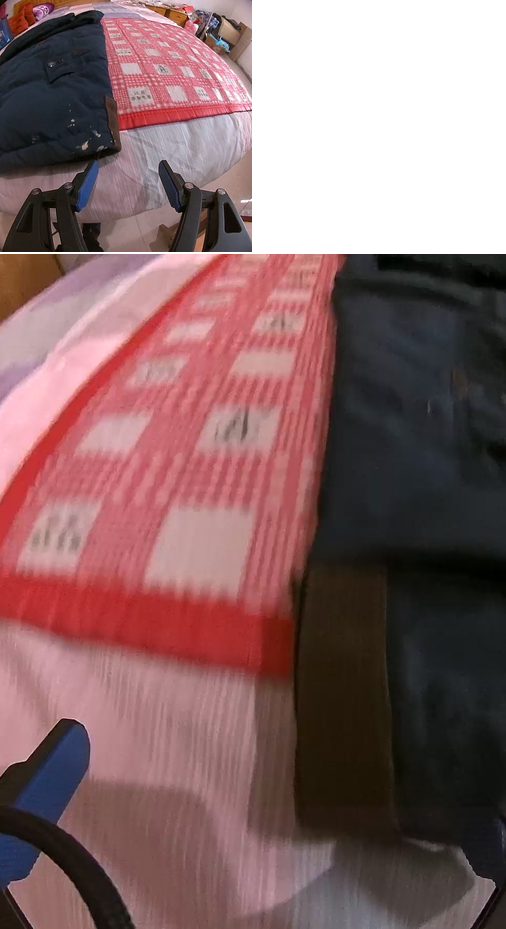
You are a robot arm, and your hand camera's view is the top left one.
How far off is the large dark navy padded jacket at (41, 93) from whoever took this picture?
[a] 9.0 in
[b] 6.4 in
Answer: b
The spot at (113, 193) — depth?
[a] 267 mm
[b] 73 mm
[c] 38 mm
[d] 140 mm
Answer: d
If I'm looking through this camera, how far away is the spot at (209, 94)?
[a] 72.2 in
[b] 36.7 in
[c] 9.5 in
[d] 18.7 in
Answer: c
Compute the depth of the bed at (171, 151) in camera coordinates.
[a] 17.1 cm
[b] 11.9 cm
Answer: a
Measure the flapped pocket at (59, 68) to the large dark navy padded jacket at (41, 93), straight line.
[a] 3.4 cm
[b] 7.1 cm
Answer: b
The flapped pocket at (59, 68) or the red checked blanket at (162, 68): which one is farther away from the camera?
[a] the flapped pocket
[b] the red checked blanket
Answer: b
